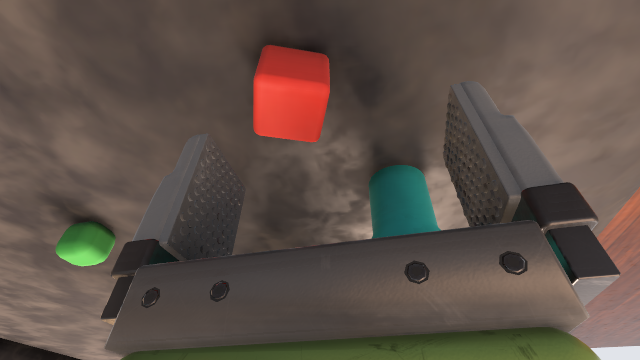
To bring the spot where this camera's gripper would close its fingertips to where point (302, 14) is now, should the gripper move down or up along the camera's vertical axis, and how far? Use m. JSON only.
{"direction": "up", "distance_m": 0.062}

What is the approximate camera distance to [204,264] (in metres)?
0.07

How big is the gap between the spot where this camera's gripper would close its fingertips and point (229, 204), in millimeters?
51

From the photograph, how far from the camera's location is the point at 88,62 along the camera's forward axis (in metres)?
0.16

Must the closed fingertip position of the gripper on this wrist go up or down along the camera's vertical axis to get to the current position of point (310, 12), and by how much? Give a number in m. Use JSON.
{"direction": "up", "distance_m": 0.062}

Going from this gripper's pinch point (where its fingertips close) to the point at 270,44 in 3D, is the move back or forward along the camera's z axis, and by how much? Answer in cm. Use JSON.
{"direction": "forward", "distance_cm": 1.9}

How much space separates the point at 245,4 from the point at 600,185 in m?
0.28

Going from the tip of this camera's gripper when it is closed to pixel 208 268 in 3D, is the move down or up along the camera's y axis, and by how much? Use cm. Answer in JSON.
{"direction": "down", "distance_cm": 3.6}

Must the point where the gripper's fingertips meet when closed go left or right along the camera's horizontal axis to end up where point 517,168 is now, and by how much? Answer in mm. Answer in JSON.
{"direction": "right", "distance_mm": 46}

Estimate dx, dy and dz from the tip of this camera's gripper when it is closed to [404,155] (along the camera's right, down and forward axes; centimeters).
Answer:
(5.3, -0.2, 7.6)

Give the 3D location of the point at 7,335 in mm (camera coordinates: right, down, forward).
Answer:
(-566, 282, 545)

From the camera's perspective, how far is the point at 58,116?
183mm

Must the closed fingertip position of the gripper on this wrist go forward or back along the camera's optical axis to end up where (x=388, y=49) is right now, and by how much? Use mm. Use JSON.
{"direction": "forward", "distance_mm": 21}

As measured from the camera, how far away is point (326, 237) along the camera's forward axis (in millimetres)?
286

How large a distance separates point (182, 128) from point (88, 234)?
0.484 ft

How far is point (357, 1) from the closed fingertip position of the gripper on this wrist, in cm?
6.7

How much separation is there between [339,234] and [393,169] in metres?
0.10

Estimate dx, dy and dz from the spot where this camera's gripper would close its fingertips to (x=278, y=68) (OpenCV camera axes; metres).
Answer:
(-0.023, -0.034, 0.003)

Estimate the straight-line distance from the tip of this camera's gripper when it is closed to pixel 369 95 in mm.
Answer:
57

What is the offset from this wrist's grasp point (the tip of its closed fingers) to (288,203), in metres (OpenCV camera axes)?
(-0.031, 0.034, 0.117)
